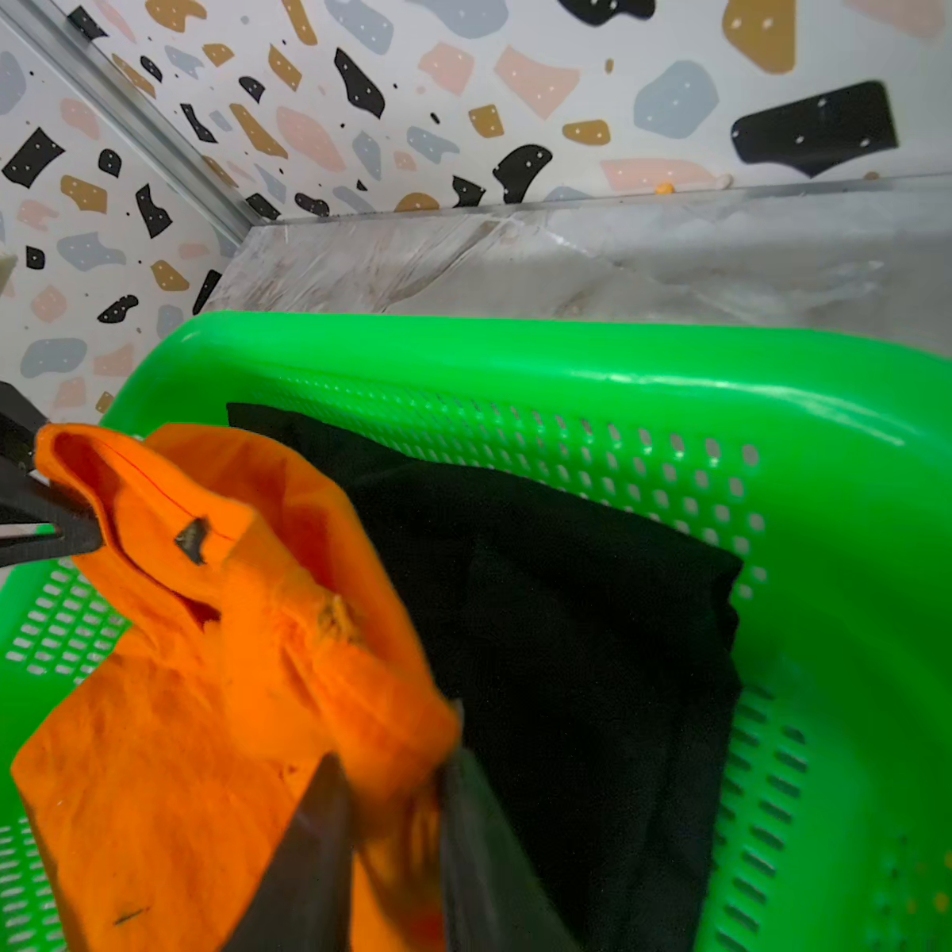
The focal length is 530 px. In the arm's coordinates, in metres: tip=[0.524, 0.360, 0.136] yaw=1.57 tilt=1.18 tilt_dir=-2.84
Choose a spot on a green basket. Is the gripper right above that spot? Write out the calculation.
Green basket: pixel (947, 530)
Spot straight below the gripper: (569, 815)
Error right in the picture ≈ 0.090 m
Error up in the picture ≈ 0.031 m
Picture right, in the arm's axes = (cos(yaw), sin(yaw)) = (cos(1.57), sin(1.57)) = (0.001, 1.000)
Picture up, in the arm's axes = (-sin(yaw), cos(yaw)) = (-1.000, 0.001)
Move = error right · picture right + error up · picture up = 0.090 · (0.001, 1.000) + 0.031 · (-1.000, 0.001) = (-0.031, 0.090) m
New position = tip + move = (0.524, 0.360) + (-0.031, 0.090) = (0.493, 0.450) m
Length of the move = √((-0.031)² + 0.090²) = 0.095 m
Lined up (within 0.02 m)? 0.095 ≥ 0.02, so no
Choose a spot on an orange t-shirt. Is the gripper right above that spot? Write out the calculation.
Orange t-shirt: pixel (201, 689)
Spot straight below the gripper: (569, 815)
Error right in the picture ≈ -0.152 m
Error up in the picture ≈ 0.049 m
Picture right, in the arm's axes = (cos(yaw), sin(yaw)) = (cos(1.57), sin(1.57)) = (0.001, 1.000)
Picture up, in the arm's axes = (-sin(yaw), cos(yaw)) = (-1.000, 0.001)
Move = error right · picture right + error up · picture up = -0.152 · (0.001, 1.000) + 0.049 · (-1.000, 0.001) = (-0.049, -0.152) m
New position = tip + move = (0.524, 0.360) + (-0.049, -0.152) = (0.475, 0.208) m
Length of the move = √((-0.049)² + (-0.152)²) = 0.160 m
Lined up (within 0.02 m)? 0.160 ≥ 0.02, so no
